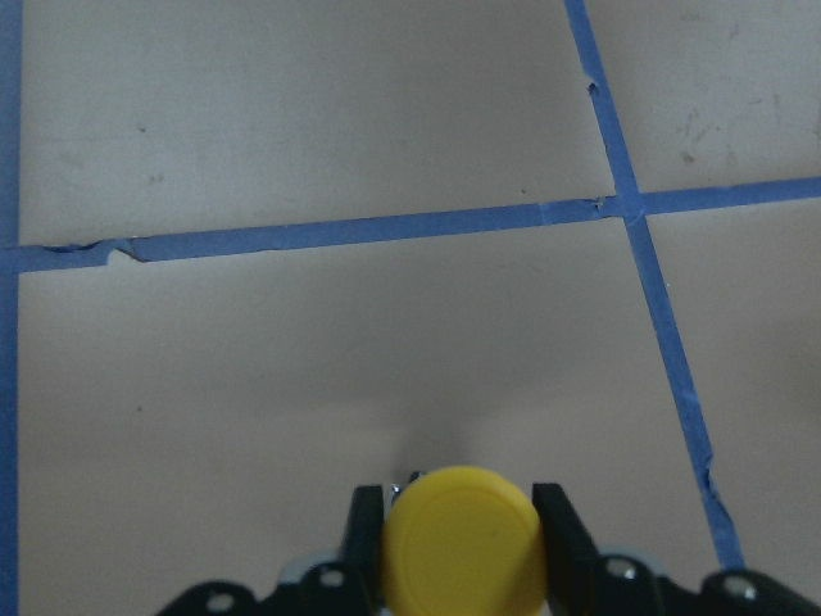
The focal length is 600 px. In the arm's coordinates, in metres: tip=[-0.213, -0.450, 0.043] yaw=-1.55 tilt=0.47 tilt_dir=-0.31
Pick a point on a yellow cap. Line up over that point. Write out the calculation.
Yellow cap: at (463, 546)
Going straight down, the gripper lands at: (457, 522)
Error right in the image: about -0.003 m
Error up in the image: about -0.005 m
Image right, in the arm's axes = (cos(yaw), sin(yaw)) = (cos(-1.55), sin(-1.55)) = (0.021, -1.000)
Image up, in the arm's axes = (-sin(yaw), cos(yaw)) = (1.000, 0.021)
Move = error right * image right + error up * image up = -0.003 * (0.021, -1.000) + (-0.005) * (1.000, 0.021) = (-0.005, 0.003) m
Goal = tip + move = (-0.213, -0.450) + (-0.005, 0.003) = (-0.218, -0.447) m
Length of the move = sqrt((-0.005)^2 + 0.003^2) = 0.006 m
Lined up before moving (within 0.02 m)? 0.006 < 0.02, so yes
